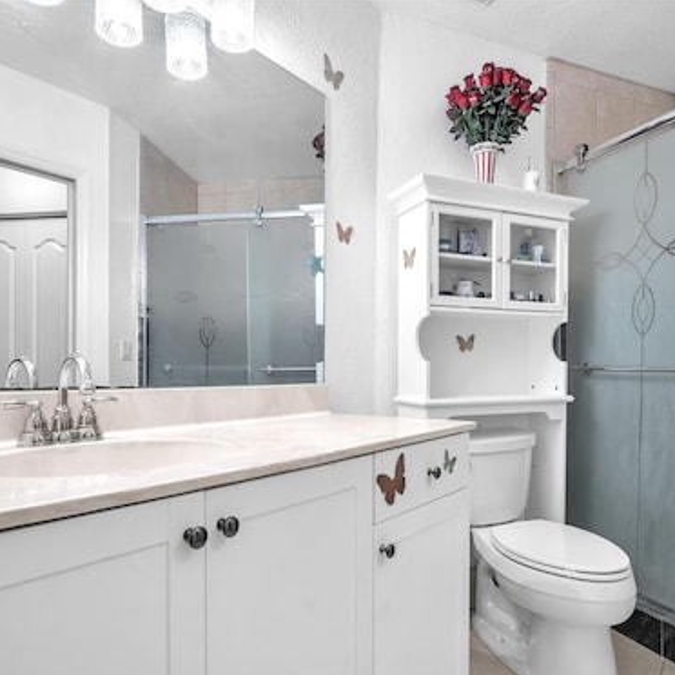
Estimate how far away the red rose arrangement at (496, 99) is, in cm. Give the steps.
Edge pixels: (444, 96), (547, 96)
True size ≈ 36.7 cm
Size in pixels = 547 - 444 = 103 px
Focal length ≈ 530 px
Distance = focal length × true size / size in pixels = 530 × 36.7 / 103 = 188.8 cm
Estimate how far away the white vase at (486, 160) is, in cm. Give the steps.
Edge pixels: (486, 141), (486, 183)
True size ≈ 15.3 cm
Size in pixels = 183 - 141 = 42 px
Distance = focal length × true size / size in pixels = 530 × 15.3 / 42 = 193.1 cm
